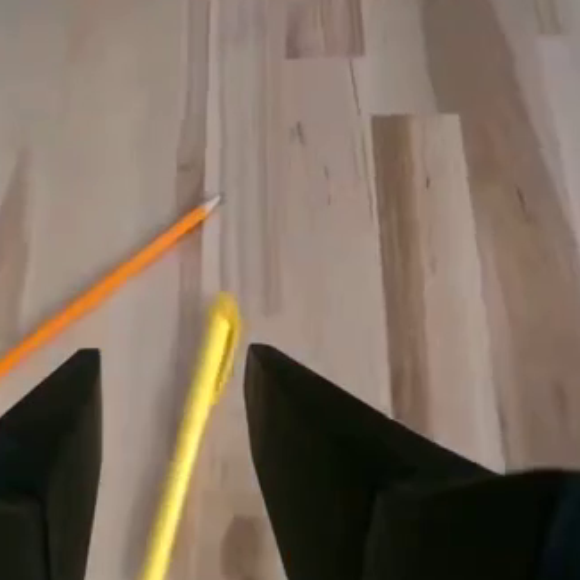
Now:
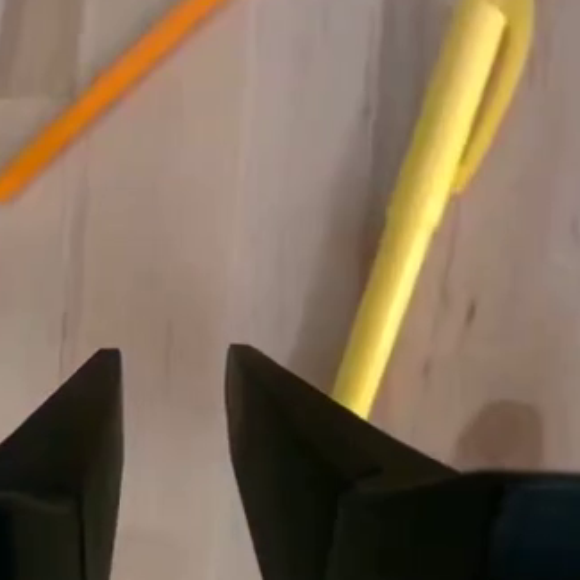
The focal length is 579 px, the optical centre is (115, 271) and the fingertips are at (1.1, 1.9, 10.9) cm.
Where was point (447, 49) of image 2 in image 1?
[205, 336]
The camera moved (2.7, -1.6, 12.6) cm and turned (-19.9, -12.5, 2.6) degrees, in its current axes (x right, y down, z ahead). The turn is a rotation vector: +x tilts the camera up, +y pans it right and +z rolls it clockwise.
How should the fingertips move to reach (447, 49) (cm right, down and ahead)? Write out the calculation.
In image 1: (205, 336)
Lens distortion: small
Without the rotation = (205, 336) rotated by (19.9, 12.5, -2.6) degrees = (345, 121)
Shift in x = 345 - 447 = -102 px
Pixels from centre = 345 - 115 = 230 px
Depth = (focal length * move right - pixels from centre * move ahead) / shift = (579 * 2.7 - 230 * 12.6) / (-102) = (1563.3 - 2898) / (-102) = -1334.7 / (-102) = 13.1 cm
Right of the camera = (x - centre x) * depth / focal length = (447 - 115) * 13.1 / 579 = 7.5 cm
Down from the camera = (y - centre y) * depth / focal length = (49 - 271) * 13.1 / 579 = -5.0 cm
From the fingertips = (right, down, depth) - fingertips = (7.5, -5.0, 13.1) - (1.1, 1.9, 10.9) = (6.4, -6.9, 2.2) cm
If I closed now, would that point be between the fingertips? no
